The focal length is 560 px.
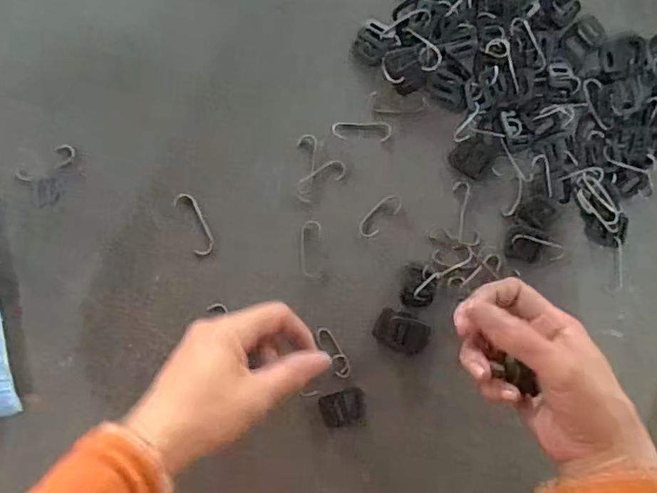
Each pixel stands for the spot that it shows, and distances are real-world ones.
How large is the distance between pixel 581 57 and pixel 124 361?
1.358ft

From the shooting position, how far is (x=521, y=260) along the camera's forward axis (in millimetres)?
438

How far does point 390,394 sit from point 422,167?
0.571ft

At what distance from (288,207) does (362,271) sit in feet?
0.24

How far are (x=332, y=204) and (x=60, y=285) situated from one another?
0.670ft

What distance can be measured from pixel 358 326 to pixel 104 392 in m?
0.19

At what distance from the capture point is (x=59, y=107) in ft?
1.35

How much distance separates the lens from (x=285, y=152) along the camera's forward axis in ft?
1.38

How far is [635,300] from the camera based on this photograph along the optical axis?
1.504 ft

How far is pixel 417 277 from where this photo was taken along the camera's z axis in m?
0.43

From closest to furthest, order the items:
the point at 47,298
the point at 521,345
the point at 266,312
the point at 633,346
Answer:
1. the point at 521,345
2. the point at 266,312
3. the point at 47,298
4. the point at 633,346

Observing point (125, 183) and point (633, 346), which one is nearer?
point (125, 183)

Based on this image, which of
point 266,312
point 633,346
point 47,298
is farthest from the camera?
point 633,346

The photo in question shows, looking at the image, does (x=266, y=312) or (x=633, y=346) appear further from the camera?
(x=633, y=346)

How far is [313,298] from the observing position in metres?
0.42

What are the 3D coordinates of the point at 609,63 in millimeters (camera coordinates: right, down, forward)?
(218, -142, 439)

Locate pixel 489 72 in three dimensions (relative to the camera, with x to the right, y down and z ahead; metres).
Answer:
(0.121, -0.131, 0.425)

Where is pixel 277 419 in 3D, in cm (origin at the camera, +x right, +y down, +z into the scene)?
(-3.7, 12.6, 41.2)

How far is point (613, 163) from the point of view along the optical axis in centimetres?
43.9

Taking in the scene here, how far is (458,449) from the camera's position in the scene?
0.43 metres

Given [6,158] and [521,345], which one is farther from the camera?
[6,158]

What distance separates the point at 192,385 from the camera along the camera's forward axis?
12.27 inches

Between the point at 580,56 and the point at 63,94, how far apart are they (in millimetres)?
392
